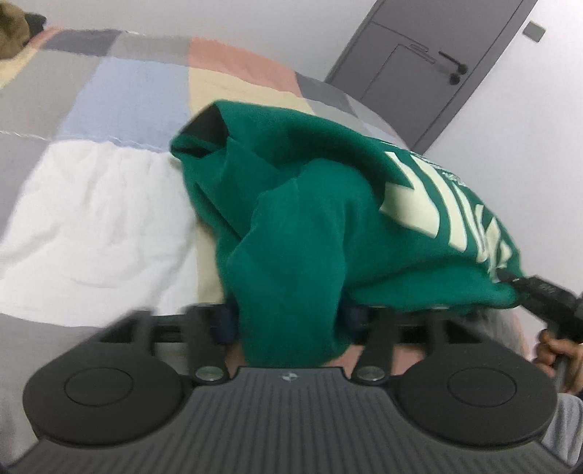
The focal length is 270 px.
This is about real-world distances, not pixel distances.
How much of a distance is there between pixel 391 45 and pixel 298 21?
1.785 feet

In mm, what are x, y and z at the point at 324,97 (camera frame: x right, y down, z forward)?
(66, -285, 535)

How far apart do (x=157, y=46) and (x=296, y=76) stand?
0.304 m

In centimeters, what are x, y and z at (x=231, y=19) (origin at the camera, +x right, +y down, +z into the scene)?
(-33.4, -113.3, 110.5)

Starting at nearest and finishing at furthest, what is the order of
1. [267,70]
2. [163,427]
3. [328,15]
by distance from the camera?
[163,427]
[267,70]
[328,15]

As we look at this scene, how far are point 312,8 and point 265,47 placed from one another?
36.8cm

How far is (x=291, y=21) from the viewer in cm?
121.1

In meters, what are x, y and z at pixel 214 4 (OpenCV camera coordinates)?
(-0.410, -1.175, 1.005)

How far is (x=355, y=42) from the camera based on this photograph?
1377mm

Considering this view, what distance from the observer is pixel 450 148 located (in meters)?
0.949

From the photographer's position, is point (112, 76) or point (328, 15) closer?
point (112, 76)

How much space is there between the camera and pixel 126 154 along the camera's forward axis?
22.3cm

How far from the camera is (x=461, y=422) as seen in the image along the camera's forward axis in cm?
3.8

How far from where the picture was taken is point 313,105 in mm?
483

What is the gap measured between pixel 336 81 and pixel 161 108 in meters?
1.544

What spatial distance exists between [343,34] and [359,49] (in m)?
0.148

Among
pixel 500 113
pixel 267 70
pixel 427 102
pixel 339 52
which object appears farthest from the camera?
pixel 339 52

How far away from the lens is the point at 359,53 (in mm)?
1364

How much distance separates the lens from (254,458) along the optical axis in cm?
3.6

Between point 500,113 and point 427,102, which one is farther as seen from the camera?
point 427,102

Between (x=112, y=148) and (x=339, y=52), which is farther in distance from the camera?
(x=339, y=52)

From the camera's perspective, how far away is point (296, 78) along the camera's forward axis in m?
0.521

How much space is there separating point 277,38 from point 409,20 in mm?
757
